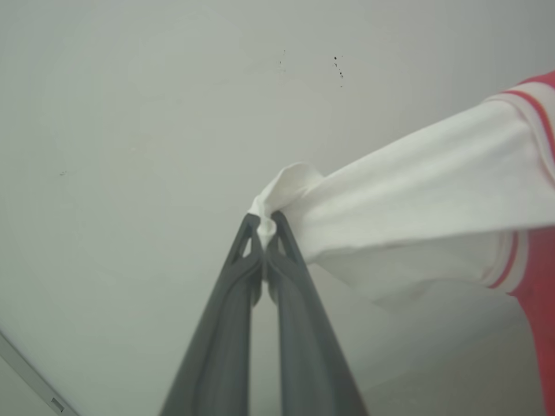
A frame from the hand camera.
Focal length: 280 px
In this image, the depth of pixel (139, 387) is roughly 59.2 cm.
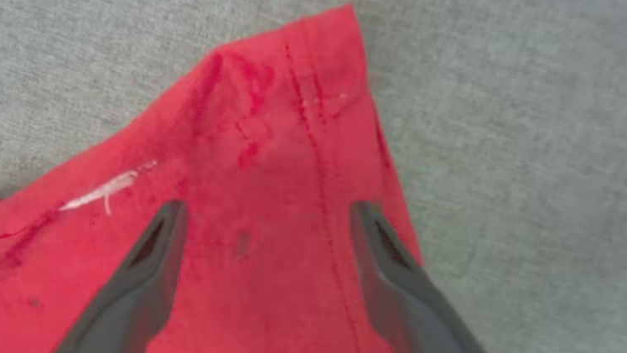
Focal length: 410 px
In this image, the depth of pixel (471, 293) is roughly 14.4 cm.
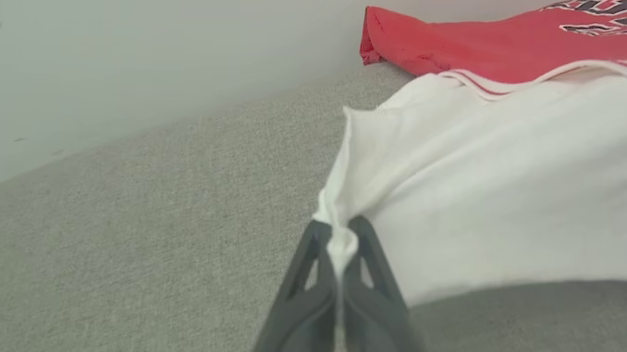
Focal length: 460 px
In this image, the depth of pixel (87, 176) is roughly 31.2 cm.
